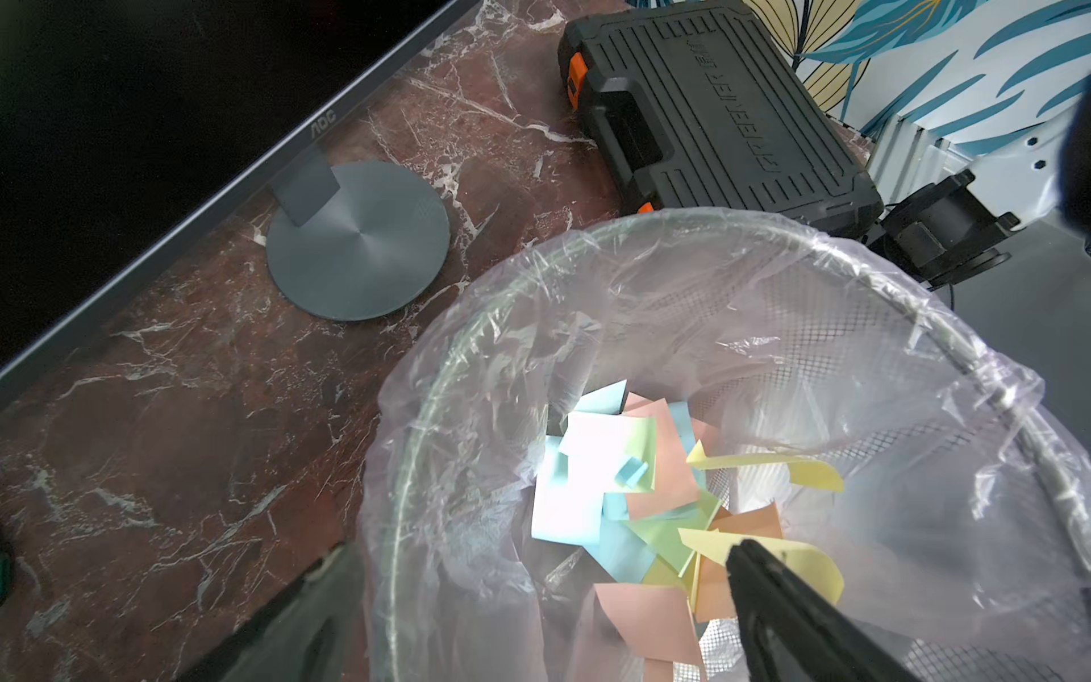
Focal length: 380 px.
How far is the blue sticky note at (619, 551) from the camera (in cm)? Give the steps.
Physical span ≈ 3.2 cm
Edge pixels: (605, 569), (635, 534)
Span in pixels = sqrt((635 - 605)^2 + (569 - 534)^2) = 46 px
Distance from the camera = focal length * physical span / span in pixels = 380 * 3.2 / 46 = 26.4 cm
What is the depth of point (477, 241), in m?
0.460
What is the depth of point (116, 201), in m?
0.199
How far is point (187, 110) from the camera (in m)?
0.205
